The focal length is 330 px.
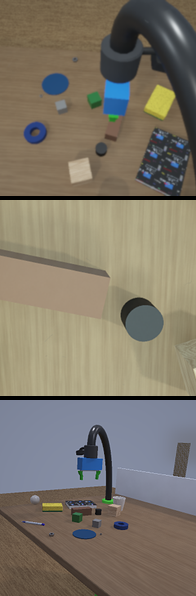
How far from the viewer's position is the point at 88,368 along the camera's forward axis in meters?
0.357

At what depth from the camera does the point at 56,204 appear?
31.3 centimetres

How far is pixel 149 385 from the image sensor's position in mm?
368

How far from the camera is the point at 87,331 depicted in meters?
0.347

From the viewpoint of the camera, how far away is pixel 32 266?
0.935 ft

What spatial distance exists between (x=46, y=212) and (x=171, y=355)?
0.197m

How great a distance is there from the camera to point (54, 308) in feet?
0.971

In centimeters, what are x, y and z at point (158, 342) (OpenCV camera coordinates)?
(6.3, 4.7, 35.7)

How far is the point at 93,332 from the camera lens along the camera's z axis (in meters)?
0.348

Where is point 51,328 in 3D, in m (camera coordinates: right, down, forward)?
(-0.048, 0.032, 0.342)

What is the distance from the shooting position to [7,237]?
0.316 metres

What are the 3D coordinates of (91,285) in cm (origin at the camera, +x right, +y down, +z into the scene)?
(-0.6, -1.1, 29.4)

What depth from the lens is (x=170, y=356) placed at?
14.26 inches
